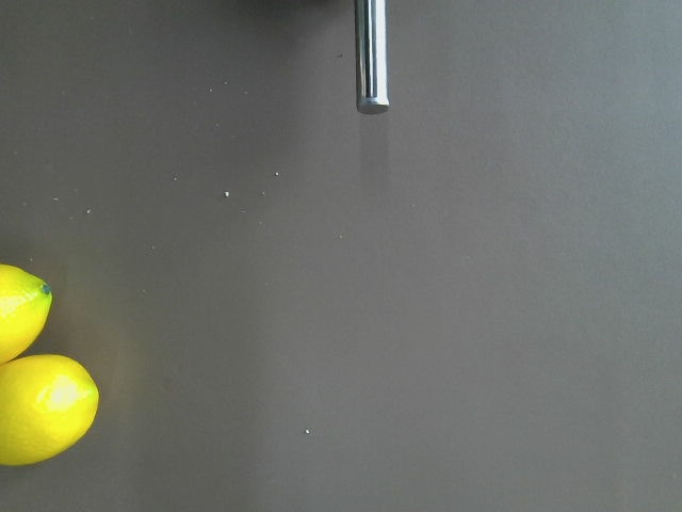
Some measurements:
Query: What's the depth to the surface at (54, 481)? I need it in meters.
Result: 0.36 m or so.
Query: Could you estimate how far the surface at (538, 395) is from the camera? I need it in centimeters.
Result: About 34 cm.
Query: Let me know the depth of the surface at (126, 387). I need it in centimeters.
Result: Looks like 35 cm.
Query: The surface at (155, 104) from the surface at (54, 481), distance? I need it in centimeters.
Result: About 28 cm, straight-line.
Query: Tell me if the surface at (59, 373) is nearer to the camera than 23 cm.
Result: no
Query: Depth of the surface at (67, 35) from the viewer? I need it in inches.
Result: Approximately 13 in.
